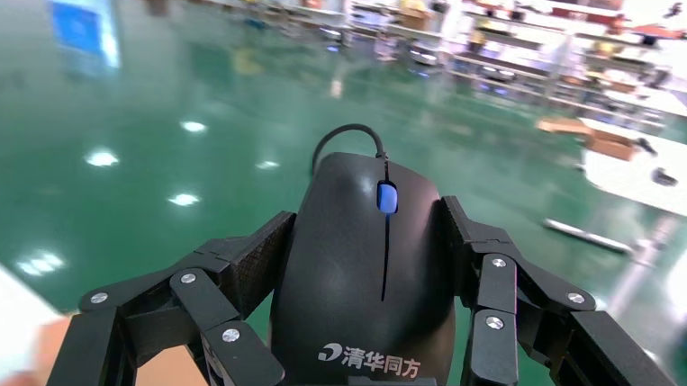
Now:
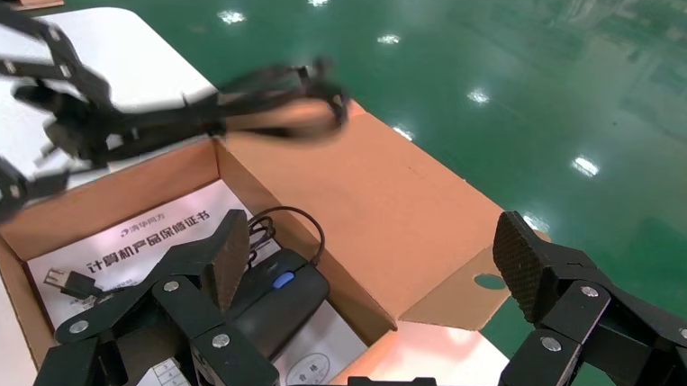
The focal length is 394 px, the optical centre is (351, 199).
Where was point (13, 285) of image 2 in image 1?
out of view
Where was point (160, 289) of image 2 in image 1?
on the gripper
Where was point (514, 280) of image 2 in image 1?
on the gripper
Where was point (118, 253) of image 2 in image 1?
out of view
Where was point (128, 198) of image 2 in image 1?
out of view
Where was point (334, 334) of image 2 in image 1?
out of view
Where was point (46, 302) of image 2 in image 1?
out of view
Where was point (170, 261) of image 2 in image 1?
on the gripper
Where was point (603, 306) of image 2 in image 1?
on the gripper
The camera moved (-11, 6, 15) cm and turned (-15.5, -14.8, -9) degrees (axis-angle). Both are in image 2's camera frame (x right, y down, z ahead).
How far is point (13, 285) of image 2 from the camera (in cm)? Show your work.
Match in image 1: out of view, so can't triangulate
Depth by eye ≈ 26.3 cm
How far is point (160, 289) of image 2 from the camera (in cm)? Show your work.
Match in image 1: it moves with the camera, so can't triangulate
Depth by eye ≈ 9.8 cm
